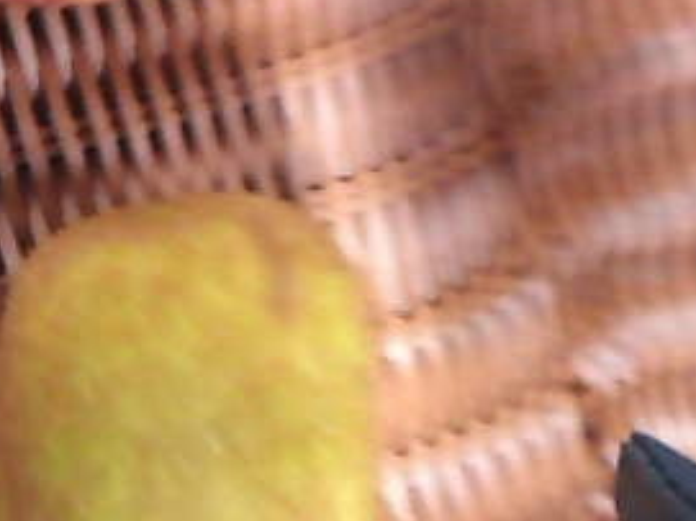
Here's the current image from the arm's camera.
Along the viewing direction, how far away is the yellowish fruit at (181, 463)?
=> 14 centimeters
Using depth, how far is the yellowish fruit at (181, 463) from the point at (227, 375)?
=> 1 centimeter
distance from camera to the point at (399, 16)?
=> 20 centimeters
